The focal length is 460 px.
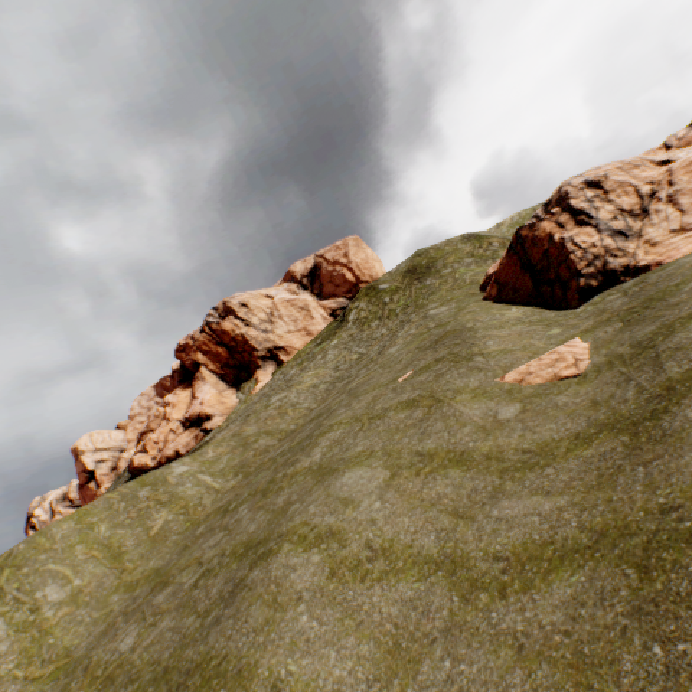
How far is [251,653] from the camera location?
8.83m

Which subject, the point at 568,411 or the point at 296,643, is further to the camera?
the point at 568,411

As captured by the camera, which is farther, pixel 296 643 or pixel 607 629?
pixel 296 643

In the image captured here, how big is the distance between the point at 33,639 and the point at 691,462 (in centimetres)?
1991

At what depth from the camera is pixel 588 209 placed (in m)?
21.2

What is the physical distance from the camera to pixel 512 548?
8101mm

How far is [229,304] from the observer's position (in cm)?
5414

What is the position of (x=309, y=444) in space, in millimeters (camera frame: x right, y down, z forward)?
(-1422, 4012, 19031)

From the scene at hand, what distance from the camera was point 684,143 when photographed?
116ft

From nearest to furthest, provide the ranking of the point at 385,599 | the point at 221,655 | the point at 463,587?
the point at 463,587, the point at 385,599, the point at 221,655

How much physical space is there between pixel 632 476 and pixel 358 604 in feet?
18.1

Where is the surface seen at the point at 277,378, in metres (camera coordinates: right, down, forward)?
(-6.34, 3.08, 44.78)

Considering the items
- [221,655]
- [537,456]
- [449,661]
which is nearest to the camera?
[449,661]

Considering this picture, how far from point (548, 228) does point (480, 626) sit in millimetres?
20381

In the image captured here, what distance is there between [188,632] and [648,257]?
1969 cm

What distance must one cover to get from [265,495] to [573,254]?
16.3 m

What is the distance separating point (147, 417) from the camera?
62.4 metres

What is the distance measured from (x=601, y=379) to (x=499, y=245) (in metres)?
32.2

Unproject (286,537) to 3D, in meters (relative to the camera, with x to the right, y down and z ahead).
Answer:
(-1.48, 4.87, 12.04)

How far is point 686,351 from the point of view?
365 inches

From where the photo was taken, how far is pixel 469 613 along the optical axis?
738cm

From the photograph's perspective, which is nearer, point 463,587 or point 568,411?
point 463,587

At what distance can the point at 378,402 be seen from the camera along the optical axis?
18.9m
